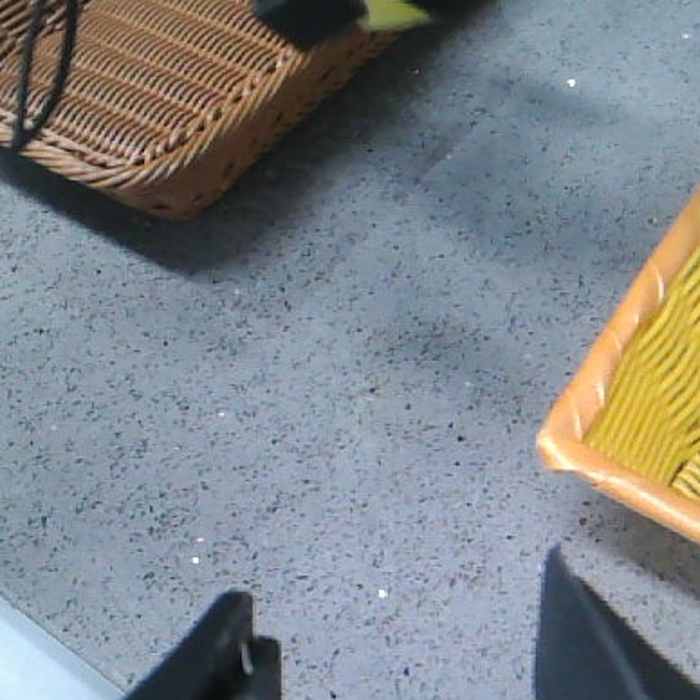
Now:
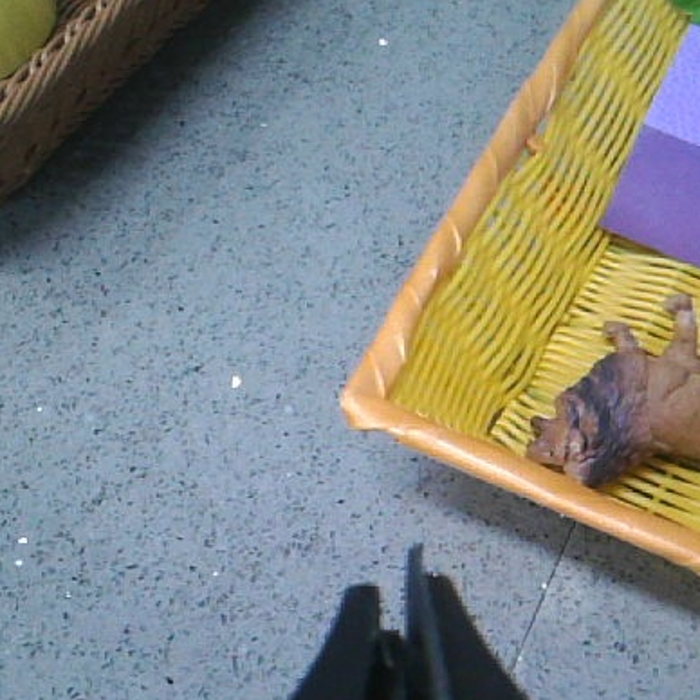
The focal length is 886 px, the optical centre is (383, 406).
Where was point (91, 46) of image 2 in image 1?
[300, 71]
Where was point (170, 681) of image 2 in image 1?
[334, 695]
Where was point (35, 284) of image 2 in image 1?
[223, 294]
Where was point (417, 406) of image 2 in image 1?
[609, 452]
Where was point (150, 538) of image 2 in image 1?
[320, 551]
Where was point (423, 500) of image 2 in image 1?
[594, 546]
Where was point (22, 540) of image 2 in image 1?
[200, 539]
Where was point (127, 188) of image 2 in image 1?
[313, 209]
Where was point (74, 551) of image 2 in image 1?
[248, 555]
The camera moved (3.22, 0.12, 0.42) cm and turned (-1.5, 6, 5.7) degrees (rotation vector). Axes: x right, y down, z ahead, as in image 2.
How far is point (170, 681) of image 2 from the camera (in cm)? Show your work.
Match in image 1: (334, 695)
Lens distortion: small
With the camera's turn undone = (334, 695) rotated by (1.5, -6, -5.7) degrees = (269, 680)
Shift in x = 269 - 170 = 99 px
Pixels from centre = 269 - 383 = -114 px
Depth = (focal length * move right - pixels from centre * move ahead) / shift = (886 * 3.22 - (-114) * 0.42) / 99 = (2852.92 - (-47.88)) / 99 = 2900.8 / 99 = 29.3 cm
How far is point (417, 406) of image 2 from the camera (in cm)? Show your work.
Match in image 1: (609, 452)
Lens distortion: small
With the camera's turn undone = (609, 452) rotated by (1.5, -6, -5.7) degrees = (515, 410)
Shift in x = 515 - 417 = 98 px
Pixels from centre = 515 - 383 = 132 px
Depth = (focal length * move right - pixels from centre * move ahead) / shift = (886 * 3.22 - 132 * 0.42) / 98 = (2852.92 - 55.44) / 98 = 2797.48 / 98 = 28.5 cm
